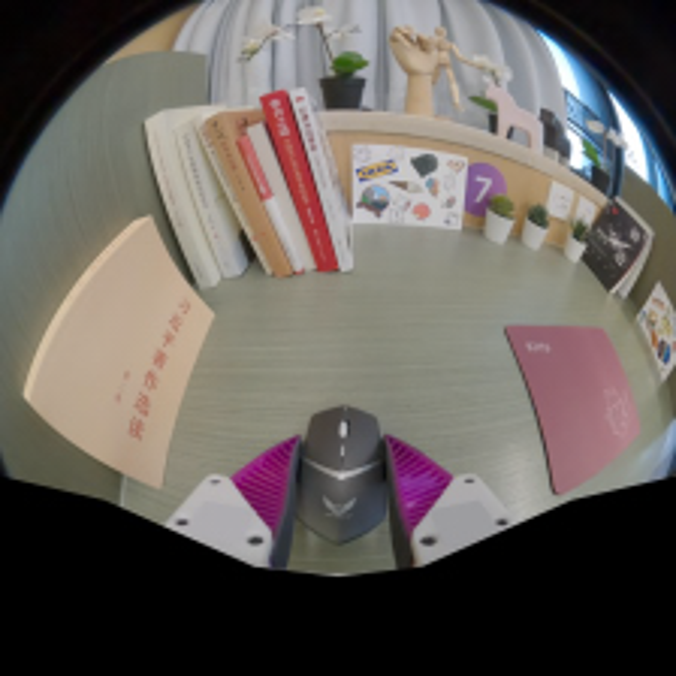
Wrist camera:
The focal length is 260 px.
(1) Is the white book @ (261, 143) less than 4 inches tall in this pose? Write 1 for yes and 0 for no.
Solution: 0
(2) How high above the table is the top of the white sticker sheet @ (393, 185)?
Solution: 5 inches
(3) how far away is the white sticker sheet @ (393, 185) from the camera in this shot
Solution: 16 inches
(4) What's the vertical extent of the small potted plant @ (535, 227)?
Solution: 4 inches
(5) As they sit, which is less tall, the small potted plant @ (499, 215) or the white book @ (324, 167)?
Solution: The small potted plant
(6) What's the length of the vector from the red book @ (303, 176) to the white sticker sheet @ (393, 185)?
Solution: 9 inches
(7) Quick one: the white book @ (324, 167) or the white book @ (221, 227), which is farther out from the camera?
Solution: The white book @ (221, 227)
